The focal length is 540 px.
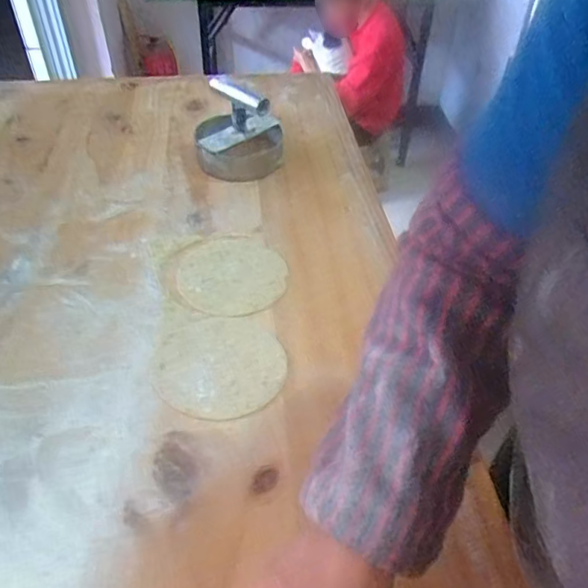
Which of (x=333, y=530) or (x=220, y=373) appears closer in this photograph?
(x=333, y=530)

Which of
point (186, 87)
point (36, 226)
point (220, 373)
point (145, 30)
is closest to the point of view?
point (220, 373)

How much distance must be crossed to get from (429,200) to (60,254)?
486 millimetres

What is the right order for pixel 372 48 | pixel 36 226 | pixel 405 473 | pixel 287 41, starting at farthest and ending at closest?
pixel 287 41, pixel 372 48, pixel 36 226, pixel 405 473

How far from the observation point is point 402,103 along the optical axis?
6.629 feet

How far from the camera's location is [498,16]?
203.0cm

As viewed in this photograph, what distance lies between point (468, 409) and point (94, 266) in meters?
0.488

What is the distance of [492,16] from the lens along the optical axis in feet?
6.644

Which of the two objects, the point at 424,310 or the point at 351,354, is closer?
the point at 424,310

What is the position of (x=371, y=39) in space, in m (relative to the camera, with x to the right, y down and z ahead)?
(0.249, -0.818, 1.740)

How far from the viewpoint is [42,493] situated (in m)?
0.454

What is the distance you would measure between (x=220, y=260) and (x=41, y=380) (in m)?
0.248

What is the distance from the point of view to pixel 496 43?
2.130 meters

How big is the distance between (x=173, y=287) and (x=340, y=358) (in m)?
0.214

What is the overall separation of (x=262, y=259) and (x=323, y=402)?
8.85 inches

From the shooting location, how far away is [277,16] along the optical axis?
2.129 metres

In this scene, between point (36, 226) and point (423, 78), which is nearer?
point (36, 226)

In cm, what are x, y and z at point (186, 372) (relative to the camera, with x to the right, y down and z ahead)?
(-10.9, 8.0, 54.6)

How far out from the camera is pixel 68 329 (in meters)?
0.585

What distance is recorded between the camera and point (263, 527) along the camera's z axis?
441 millimetres

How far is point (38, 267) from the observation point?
65.4 cm

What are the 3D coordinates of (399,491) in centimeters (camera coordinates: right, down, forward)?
(6.2, 11.7, 31.9)

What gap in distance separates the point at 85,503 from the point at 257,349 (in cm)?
21.7
